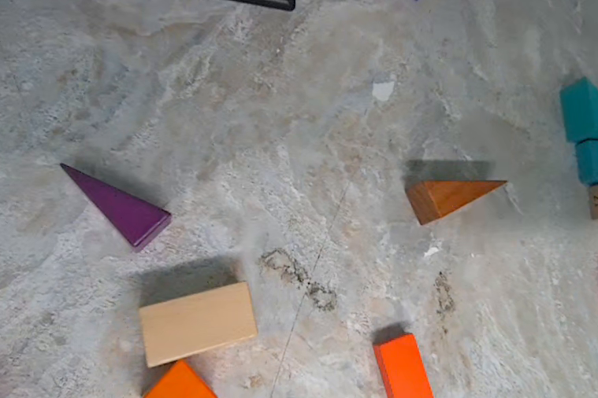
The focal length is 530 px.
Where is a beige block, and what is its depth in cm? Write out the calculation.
Position in the image: (195, 323)
Edges: (143, 337), (252, 309)
Span in pixels = sqrt((252 - 143)**2 + (337 - 309)**2) = 113 px
Real span ~ 5.7 cm
Distance = focal length * real span / span in pixels = 530 * 5.7 / 113 = 26.7 cm
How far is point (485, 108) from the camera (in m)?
0.399
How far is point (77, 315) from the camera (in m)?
0.292
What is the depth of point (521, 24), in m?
0.426
